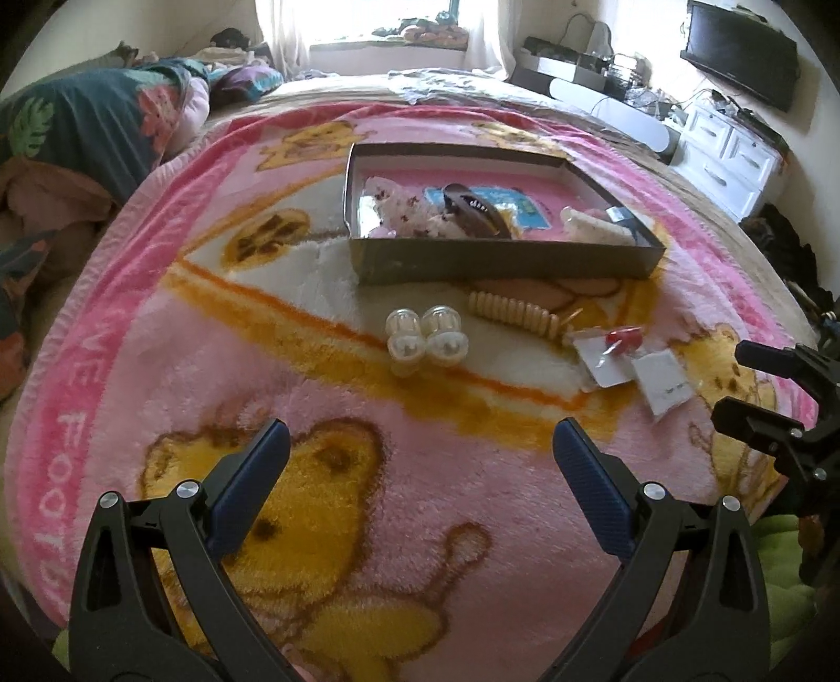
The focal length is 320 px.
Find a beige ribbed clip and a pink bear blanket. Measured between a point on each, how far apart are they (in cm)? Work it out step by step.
Beige ribbed clip: pixel (515, 311), depth ≈ 20.9 cm
Pink bear blanket: pixel (367, 524), depth ≈ 12.4 cm
Difference across the image ≈ 13.2 cm
Depth difference = 20.9 - 12.4 = 8.5 cm
Straight-line distance = sqrt(difference across the image^2 + depth difference^2) = sqrt(13.2^2 + 8.5^2) = 15.7 cm
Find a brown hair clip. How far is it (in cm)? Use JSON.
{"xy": [475, 209], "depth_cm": 26.1}
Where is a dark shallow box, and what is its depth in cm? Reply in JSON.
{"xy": [503, 259], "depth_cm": 22.9}
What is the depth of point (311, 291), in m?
0.226
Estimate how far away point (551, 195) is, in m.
0.364
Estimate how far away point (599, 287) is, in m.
0.258
